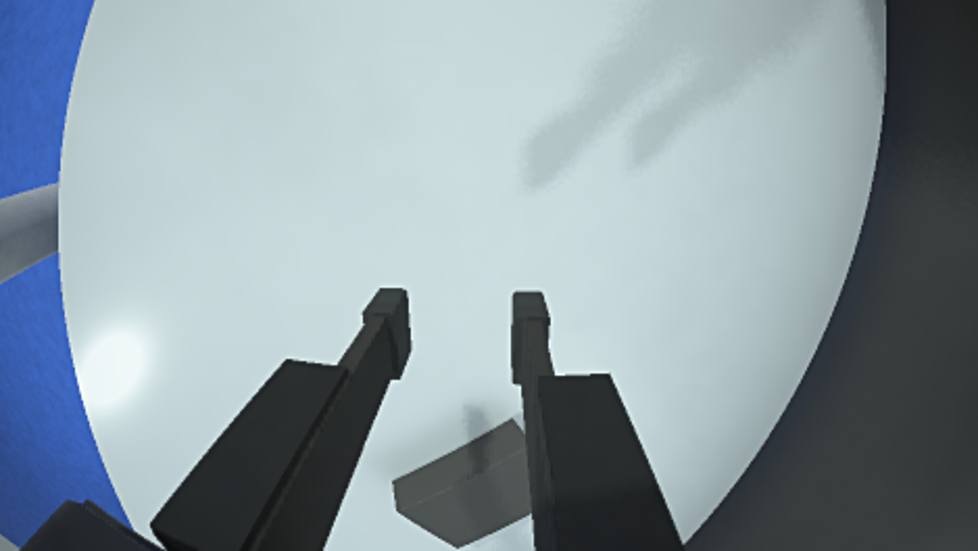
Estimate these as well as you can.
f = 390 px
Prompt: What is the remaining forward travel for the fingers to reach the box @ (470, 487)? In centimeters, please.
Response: Around 4.1 centimeters

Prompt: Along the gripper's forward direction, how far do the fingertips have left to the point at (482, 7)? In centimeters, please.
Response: Around 6.3 centimeters

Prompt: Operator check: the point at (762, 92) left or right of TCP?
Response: Right

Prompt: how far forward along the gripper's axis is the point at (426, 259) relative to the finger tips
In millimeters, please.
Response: Around 59 millimeters

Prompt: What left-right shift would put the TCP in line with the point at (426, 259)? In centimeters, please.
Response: 2.1 centimeters left

